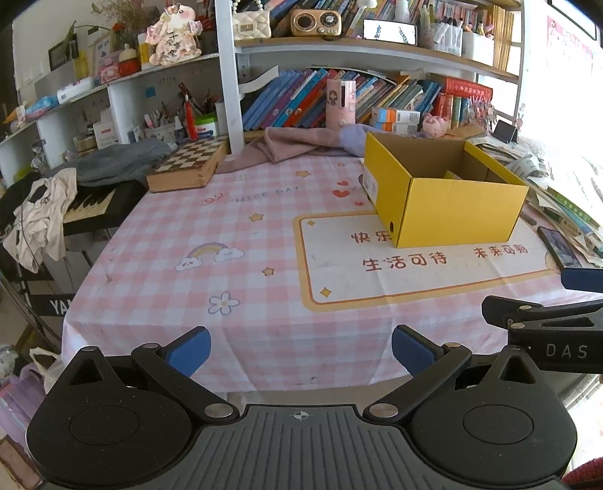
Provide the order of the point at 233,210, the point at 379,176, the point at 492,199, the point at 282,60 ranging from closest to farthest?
the point at 492,199 → the point at 379,176 → the point at 233,210 → the point at 282,60

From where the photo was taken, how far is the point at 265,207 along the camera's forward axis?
1.697ft

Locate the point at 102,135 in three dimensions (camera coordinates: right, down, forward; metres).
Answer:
(-0.727, -0.455, 0.753)

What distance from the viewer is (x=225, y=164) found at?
0.674 metres

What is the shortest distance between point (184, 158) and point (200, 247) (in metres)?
0.338

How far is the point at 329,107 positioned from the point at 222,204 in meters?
0.440

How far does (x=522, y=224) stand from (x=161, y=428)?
677mm

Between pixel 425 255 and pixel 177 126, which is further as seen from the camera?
pixel 177 126

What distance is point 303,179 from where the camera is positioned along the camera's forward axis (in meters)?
0.610

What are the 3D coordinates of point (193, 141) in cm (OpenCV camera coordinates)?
(-33.7, -36.6, 76.5)

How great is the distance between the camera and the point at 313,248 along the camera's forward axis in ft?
1.380

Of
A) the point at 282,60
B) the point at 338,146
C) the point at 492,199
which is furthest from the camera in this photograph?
the point at 282,60

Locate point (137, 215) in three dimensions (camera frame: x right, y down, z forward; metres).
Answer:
(-0.355, -0.098, 0.526)

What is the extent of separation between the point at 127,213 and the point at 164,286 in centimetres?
32.1

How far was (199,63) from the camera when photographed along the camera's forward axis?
808 mm

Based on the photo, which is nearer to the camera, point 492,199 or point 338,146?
point 492,199

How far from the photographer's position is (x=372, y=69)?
0.828 meters

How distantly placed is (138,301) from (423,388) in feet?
1.258

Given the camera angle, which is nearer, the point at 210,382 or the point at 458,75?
the point at 210,382

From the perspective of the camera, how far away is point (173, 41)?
1.714 feet

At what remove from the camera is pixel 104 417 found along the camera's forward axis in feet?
0.156

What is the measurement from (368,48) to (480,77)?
59.4cm

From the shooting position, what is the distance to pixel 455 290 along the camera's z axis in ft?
1.144
